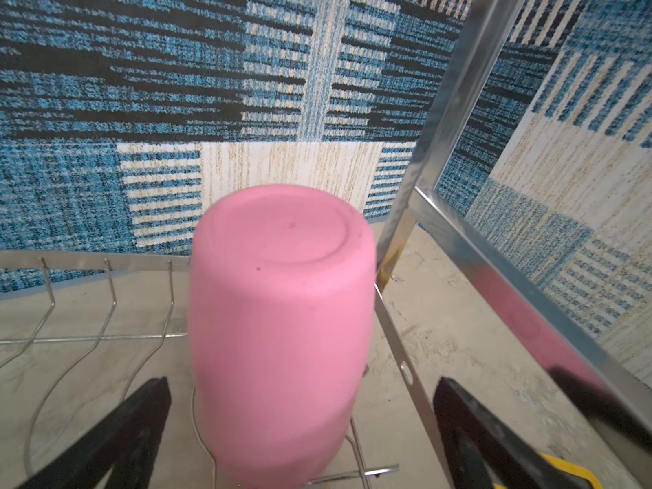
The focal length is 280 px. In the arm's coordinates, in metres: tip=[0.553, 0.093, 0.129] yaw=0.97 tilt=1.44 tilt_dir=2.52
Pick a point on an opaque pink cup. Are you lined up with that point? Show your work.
Opaque pink cup: pixel (282, 330)
Where the gripper would land if lowered vertically: (298, 398)
Gap right in the picture: about -0.009 m
Gap up in the picture: about -0.003 m
Picture right, in the arm's axes = (cos(yaw), sin(yaw)) = (cos(0.97), sin(0.97)) = (0.565, 0.825)
Picture up, in the arm's axes = (-sin(yaw), cos(yaw)) = (-0.825, 0.565)
Move = gap right * picture right + gap up * picture up = -0.009 * (0.565, 0.825) + (-0.003) * (-0.825, 0.565) = (-0.003, -0.009) m
Target = tip + move = (0.553, 0.093) + (-0.003, -0.009) = (0.550, 0.084) m
Length of the move = sqrt((-0.003)^2 + (-0.009)^2) = 0.009 m
Lined up (within 0.02 m)? 0.009 < 0.02, so yes
